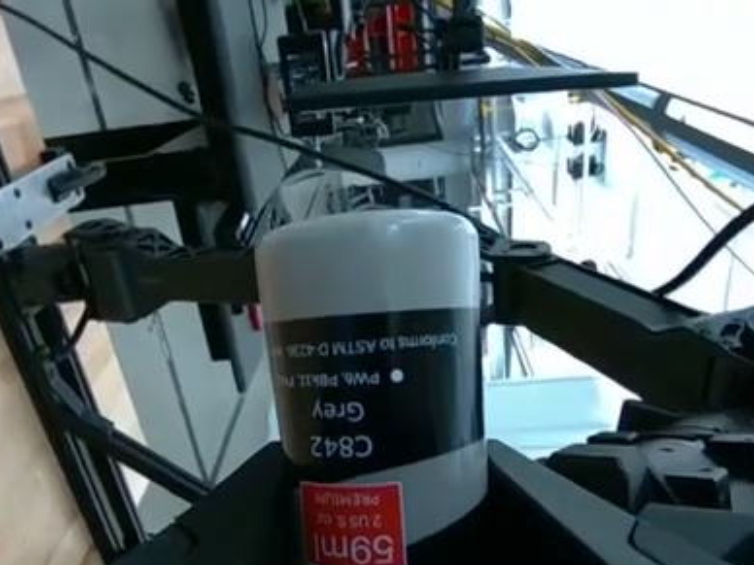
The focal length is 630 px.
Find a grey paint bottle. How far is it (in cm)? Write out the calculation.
Location: (372, 420)
Edge pixels: (290, 462), (484, 451)
Size in pixels = sqrt((484 - 290)^2 + (462 - 451)^2) = 194 px
True size ≈ 2.7 cm
Distance from the camera = focal length * true size / size in pixels = 630 * 2.7 / 194 = 8.8 cm
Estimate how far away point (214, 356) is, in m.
1.14
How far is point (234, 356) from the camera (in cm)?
112.7
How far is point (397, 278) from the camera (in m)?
0.08
